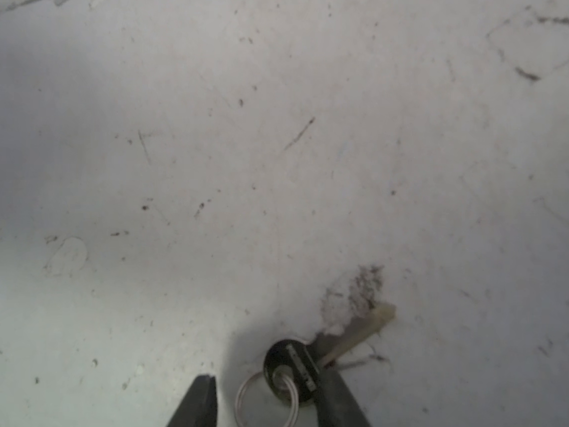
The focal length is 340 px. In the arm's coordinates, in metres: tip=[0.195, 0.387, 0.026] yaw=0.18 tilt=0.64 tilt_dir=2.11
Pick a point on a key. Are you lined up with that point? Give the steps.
Key: pixel (291, 368)
Where the gripper would land if lowered straight down: (266, 379)
Gap right in the image ≈ 0.008 m
Gap up in the image ≈ 0.004 m
Image right, in the arm's axes = (cos(yaw), sin(yaw)) = (cos(0.18), sin(0.18)) = (0.984, 0.179)
Image up, in the arm's axes = (-sin(yaw), cos(yaw)) = (-0.179, 0.984)
Move = gap right × image right + gap up × image up = 0.008 × (0.984, 0.179) + 0.004 × (-0.179, 0.984) = (0.007, 0.005) m
Target = tip + move = (0.195, 0.387) + (0.007, 0.005) = (0.202, 0.392) m
Distance to move = √(0.007² + 0.005²) = 0.009 m
Lined up (within 0.02 m)? 0.009 < 0.02, so yes
